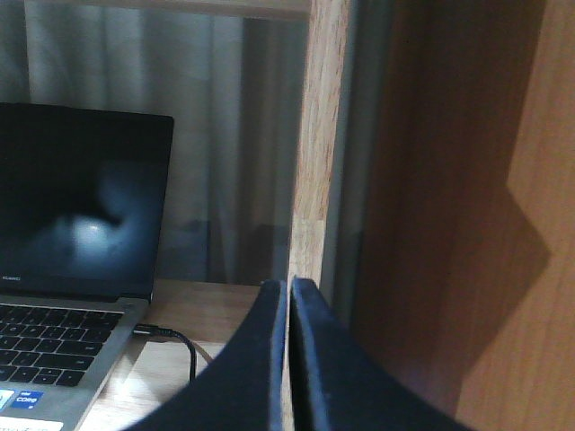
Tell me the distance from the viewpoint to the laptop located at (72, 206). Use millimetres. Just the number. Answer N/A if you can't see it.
520
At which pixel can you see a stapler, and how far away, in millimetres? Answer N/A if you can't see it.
N/A
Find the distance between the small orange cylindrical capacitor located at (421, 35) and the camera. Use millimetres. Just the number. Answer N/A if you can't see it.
N/A
